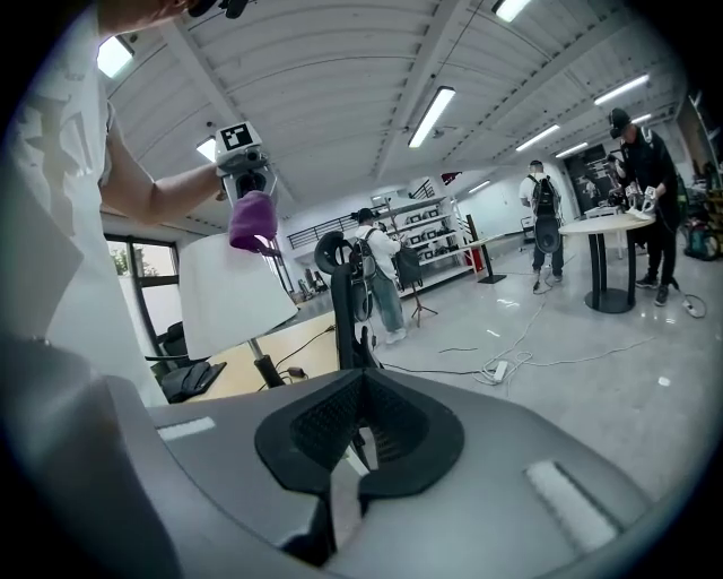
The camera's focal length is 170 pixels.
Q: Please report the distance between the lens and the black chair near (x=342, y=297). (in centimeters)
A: Estimated at 53.0 cm.
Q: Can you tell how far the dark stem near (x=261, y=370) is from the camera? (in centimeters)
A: About 28.0 cm.
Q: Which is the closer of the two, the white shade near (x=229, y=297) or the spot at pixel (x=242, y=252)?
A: Pretty sure it's the white shade near (x=229, y=297).
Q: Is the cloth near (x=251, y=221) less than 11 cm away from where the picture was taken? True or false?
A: false
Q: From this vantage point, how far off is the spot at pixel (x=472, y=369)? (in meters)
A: 1.083 m from the camera.
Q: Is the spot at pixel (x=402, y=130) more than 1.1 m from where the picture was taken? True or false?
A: true
